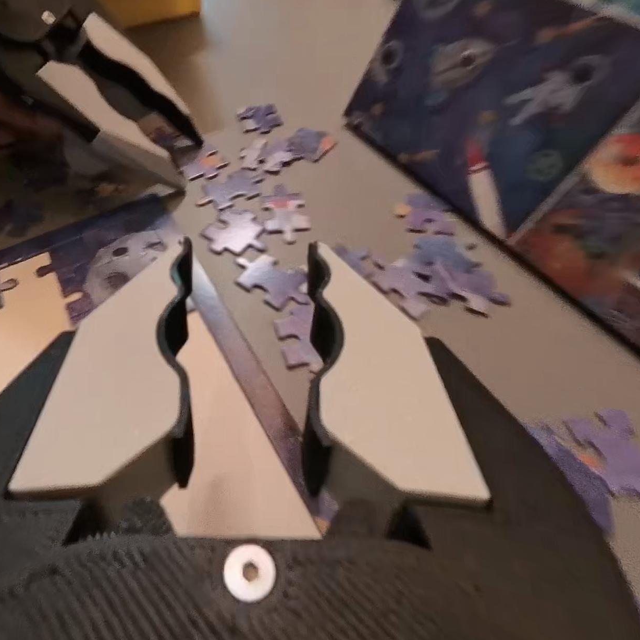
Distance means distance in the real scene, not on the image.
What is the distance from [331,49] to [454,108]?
0.177 metres

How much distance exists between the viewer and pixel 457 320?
0.775 feet

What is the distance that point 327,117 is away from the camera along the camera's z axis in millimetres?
317

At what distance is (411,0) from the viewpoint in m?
0.261

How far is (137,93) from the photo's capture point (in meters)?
0.248

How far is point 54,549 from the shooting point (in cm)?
5.3

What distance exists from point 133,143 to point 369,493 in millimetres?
235

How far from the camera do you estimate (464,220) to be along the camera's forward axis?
27.3 cm

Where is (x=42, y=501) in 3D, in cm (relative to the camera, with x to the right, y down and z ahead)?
(-4.1, 2.6, 5.8)

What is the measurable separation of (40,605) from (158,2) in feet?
1.588

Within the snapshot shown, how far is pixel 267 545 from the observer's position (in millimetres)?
55

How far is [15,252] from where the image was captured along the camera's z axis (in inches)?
8.85

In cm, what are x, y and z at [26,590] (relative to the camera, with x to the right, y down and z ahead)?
(-3.4, 3.1, 4.6)

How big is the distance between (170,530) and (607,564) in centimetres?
5.8

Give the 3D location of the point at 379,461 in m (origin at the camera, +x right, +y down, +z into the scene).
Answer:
(0.008, 0.021, 0.071)

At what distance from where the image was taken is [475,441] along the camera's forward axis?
0.253 feet
